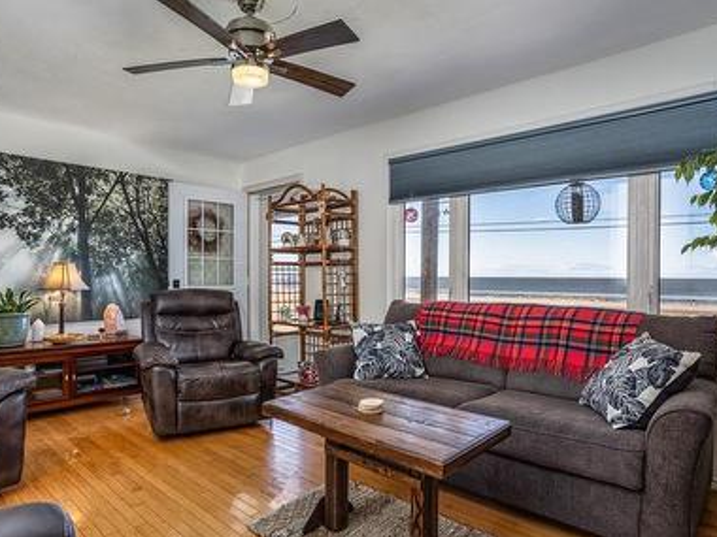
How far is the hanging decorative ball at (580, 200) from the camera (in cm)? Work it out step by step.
Opposite edges: (554, 203), (601, 203)
Real span ≈ 31.4 cm
Span in pixels = 601 - 554 = 47 px
Focal length ≈ 460 px
Distance = focal length · real span / span in pixels = 460 · 31.4 / 47 = 307.3 cm
